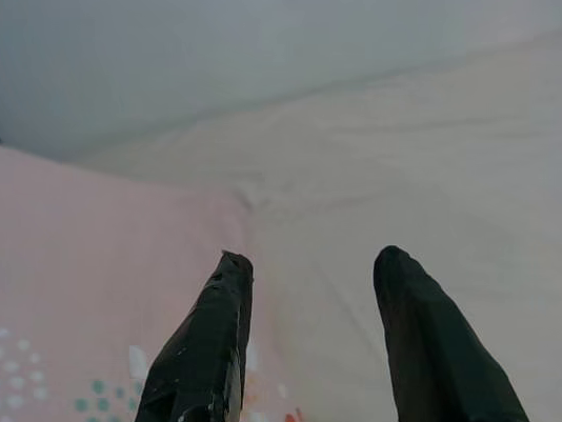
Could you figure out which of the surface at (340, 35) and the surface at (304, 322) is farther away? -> the surface at (340, 35)
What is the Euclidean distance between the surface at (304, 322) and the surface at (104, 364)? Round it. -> 26 cm
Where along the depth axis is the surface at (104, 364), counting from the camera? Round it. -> 25 cm
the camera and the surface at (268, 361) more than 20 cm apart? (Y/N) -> Y
